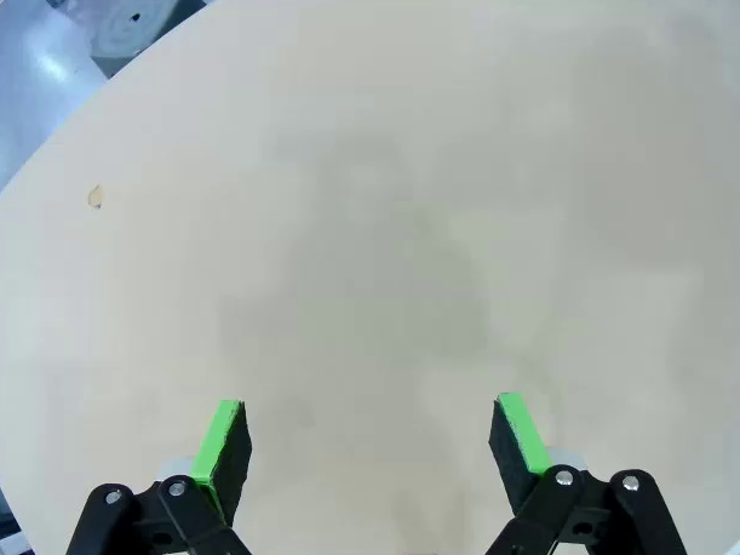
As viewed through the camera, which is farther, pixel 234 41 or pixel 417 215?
pixel 234 41

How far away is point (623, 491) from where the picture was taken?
8.4 centimetres

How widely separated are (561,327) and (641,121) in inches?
6.15

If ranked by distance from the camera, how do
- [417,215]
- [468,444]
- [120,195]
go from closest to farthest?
[468,444]
[417,215]
[120,195]

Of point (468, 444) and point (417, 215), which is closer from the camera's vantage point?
point (468, 444)

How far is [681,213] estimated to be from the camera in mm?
237

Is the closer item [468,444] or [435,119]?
[468,444]

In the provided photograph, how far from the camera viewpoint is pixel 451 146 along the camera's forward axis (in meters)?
0.260

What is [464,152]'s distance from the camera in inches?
10.16

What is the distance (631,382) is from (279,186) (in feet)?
0.822

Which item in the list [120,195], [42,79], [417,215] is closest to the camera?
[417,215]

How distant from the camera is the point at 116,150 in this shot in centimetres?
29.1

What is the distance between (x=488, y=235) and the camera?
9.83 inches

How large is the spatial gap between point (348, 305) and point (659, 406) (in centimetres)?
20.5

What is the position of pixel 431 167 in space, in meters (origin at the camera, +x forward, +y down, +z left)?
(0.259, -0.067, -0.037)

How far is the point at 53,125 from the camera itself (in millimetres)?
1353

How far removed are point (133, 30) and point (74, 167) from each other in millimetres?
845

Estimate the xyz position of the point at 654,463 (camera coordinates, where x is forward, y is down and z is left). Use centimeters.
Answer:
(21.8, 11.6, -18.0)

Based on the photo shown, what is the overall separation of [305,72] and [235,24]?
85mm

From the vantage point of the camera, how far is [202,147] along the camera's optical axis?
28.0 centimetres

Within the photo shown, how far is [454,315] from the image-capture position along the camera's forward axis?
0.806 feet

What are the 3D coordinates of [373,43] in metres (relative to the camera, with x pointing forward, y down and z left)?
(0.276, -0.164, -0.002)

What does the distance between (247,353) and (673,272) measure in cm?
27.4
